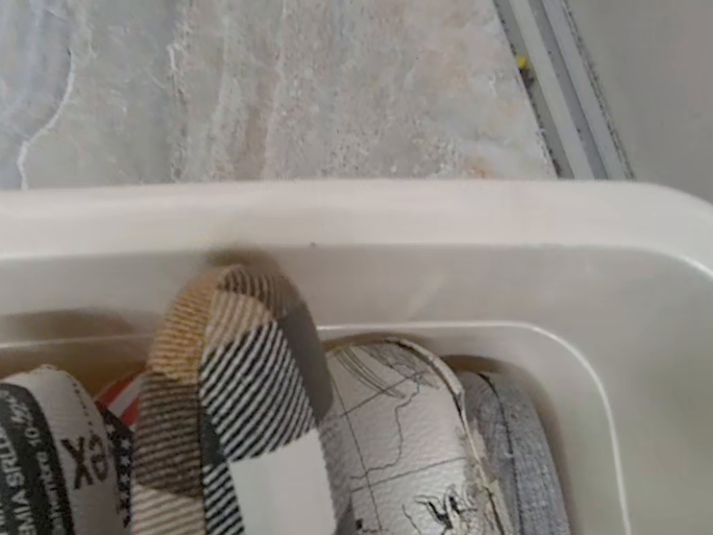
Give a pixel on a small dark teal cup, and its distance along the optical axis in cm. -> not in this picture
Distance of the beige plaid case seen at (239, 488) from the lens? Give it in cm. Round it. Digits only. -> 10
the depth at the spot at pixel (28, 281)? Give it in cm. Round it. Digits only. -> 13
